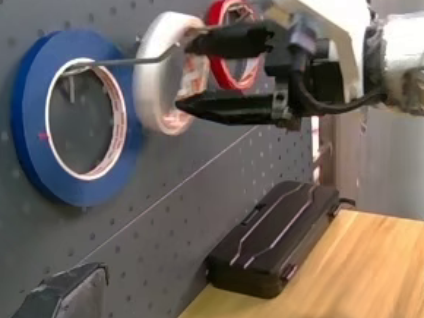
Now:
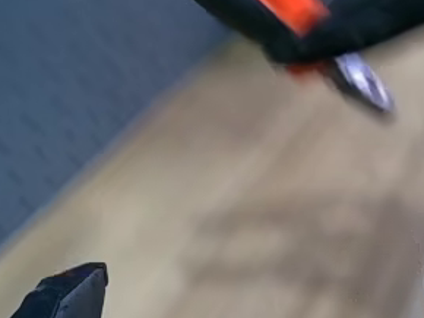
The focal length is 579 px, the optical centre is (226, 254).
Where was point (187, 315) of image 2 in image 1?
out of view
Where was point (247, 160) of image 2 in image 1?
out of view
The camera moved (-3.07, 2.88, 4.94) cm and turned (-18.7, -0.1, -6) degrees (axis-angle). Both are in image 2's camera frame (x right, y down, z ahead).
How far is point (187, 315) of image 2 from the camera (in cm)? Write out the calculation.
Same point in image 1: out of view, so can't triangulate
Depth ≈ 33.1 cm
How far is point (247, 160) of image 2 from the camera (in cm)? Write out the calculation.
Same point in image 1: out of view, so can't triangulate
Depth ≈ 41.6 cm
